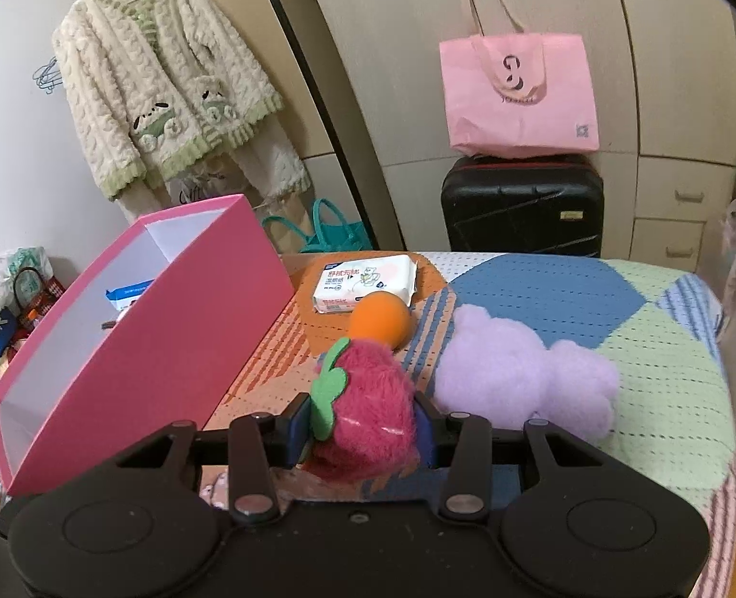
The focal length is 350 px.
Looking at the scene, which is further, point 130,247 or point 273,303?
point 130,247

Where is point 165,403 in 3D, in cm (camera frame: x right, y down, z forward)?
(-14.3, 7.2, 21.6)

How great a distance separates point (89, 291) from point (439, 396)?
15.01 inches

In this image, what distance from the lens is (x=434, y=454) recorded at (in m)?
0.09

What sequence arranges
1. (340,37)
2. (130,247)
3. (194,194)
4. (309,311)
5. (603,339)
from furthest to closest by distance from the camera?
(194,194), (340,37), (130,247), (309,311), (603,339)

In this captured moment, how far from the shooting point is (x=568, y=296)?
0.23m

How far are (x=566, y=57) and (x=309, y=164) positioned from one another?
2.896 ft

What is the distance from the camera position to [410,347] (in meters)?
0.25

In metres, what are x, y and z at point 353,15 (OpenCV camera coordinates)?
(-0.028, -0.684, 0.660)

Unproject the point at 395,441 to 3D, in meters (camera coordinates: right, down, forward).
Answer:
(0.010, 0.049, 0.118)

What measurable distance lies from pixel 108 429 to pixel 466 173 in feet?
2.49

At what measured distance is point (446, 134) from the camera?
2.706 feet

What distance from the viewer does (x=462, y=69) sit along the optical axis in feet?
2.05

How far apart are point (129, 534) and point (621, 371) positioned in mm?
239

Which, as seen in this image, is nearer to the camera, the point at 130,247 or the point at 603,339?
the point at 603,339

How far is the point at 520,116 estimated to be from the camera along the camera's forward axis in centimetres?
60.7

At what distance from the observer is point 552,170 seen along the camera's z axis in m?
0.63

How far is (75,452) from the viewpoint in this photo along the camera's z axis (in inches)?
5.86

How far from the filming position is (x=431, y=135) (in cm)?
84.0

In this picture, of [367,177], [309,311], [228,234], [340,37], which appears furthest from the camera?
[367,177]

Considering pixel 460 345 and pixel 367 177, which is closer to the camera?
pixel 460 345

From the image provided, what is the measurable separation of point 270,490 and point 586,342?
0.22 m

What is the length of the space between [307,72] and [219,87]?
391mm
